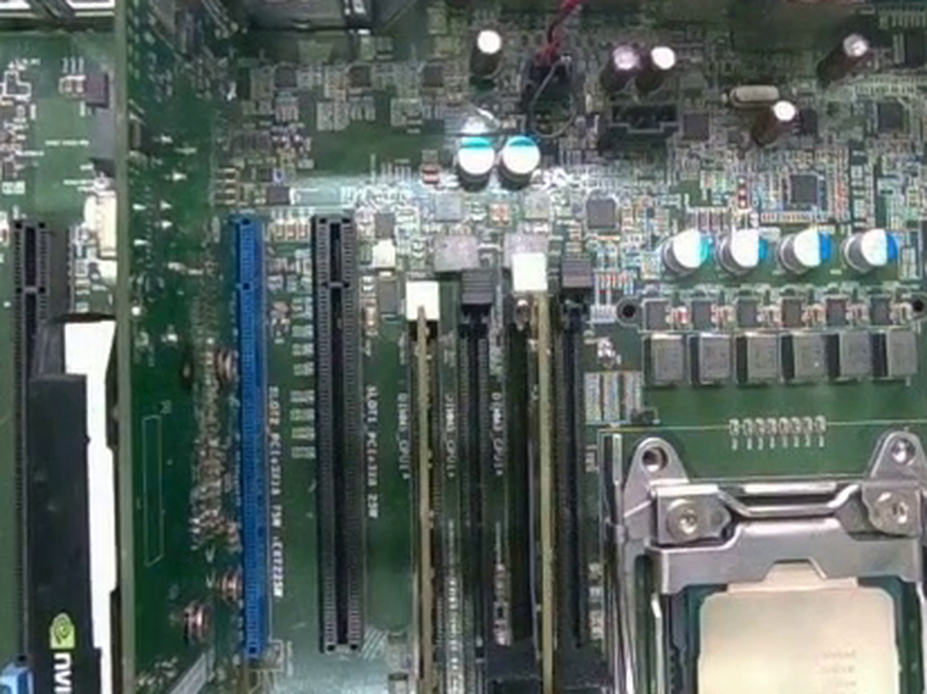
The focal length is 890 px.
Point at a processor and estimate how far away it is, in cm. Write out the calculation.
Location: (802, 674)
Edge pixels: (696, 671), (897, 663)
Span in pixels = √((897 - 696)² + (671 - 663)²) = 201 px
Real span ≈ 4.4 cm
Distance = focal length · real span / span in pixels = 890 · 4.4 / 201 = 19.5 cm
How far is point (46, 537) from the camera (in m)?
0.12
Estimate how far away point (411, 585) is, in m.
0.19
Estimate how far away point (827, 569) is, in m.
0.19
